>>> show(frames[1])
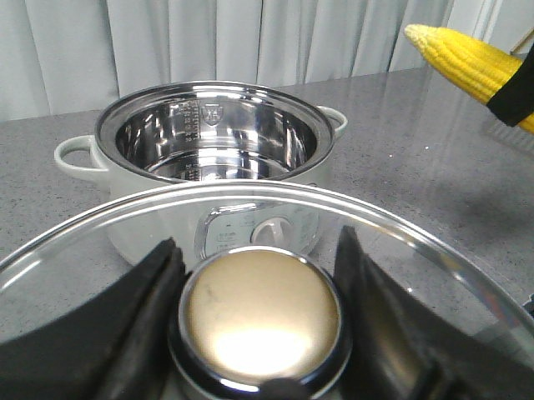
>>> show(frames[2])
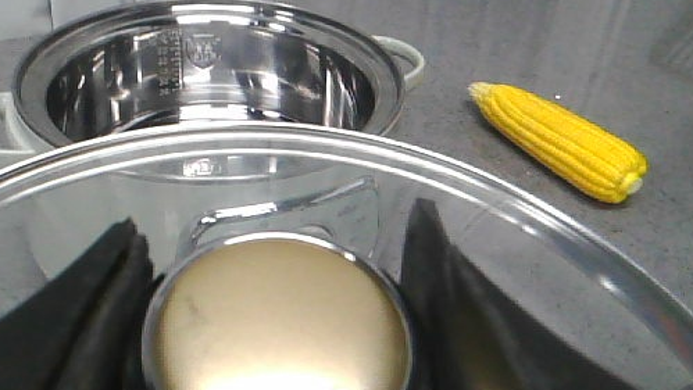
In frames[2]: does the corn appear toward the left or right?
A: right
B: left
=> A
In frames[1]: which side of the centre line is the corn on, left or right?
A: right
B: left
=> A
